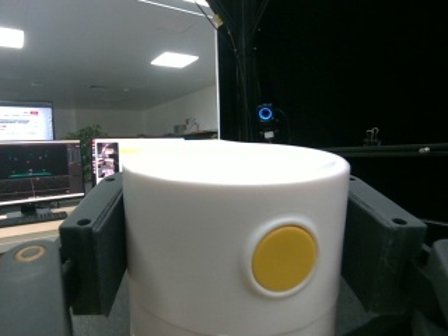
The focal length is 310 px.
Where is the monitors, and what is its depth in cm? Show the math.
Pixel: (21, 171)
Edge pixels: (18, 142), (23, 203)
Span in the image = sqrt((23 - 18)^2 + (203 - 142)^2) = 61 px
Actual span ≈ 32.3 cm
Distance from the camera = focal length * actual span / span in the image = 310 * 32.3 / 61 = 164.1 cm
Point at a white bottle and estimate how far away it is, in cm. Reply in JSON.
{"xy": [228, 237], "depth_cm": 6.3}
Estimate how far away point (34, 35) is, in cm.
338.7
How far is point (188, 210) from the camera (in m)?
0.06
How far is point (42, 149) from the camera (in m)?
1.64
